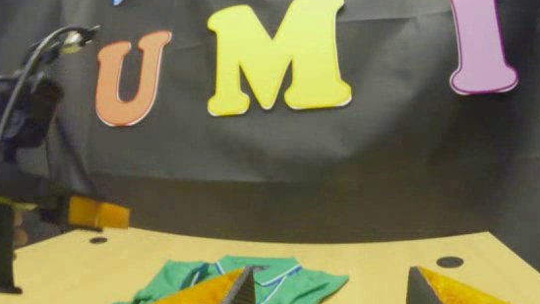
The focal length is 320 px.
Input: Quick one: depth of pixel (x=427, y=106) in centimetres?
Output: 57.2 cm
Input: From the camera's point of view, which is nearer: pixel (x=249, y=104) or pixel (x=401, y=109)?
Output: pixel (x=401, y=109)
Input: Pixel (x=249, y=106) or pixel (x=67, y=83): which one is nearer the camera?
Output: pixel (x=249, y=106)
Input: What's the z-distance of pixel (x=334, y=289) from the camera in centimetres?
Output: 48.1 cm
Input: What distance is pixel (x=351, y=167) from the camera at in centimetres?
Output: 65.2 cm
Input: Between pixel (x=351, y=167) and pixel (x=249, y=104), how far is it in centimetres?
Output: 28.8 cm
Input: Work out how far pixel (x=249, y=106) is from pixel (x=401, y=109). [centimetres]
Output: 34.6 cm
